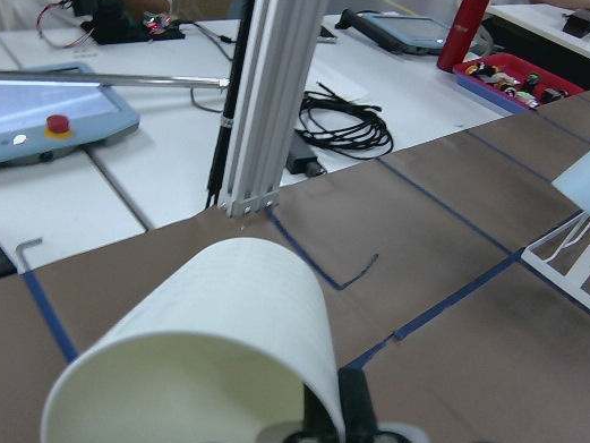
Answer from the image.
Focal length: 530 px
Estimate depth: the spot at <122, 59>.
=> roughly 100.3 cm
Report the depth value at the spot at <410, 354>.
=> roughly 49.1 cm
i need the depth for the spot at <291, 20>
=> roughly 46.0 cm
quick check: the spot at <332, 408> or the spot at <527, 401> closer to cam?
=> the spot at <332, 408>
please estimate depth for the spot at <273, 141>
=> roughly 54.4 cm
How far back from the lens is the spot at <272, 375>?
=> roughly 19.8 cm
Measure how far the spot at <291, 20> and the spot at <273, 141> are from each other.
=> roughly 12.7 cm
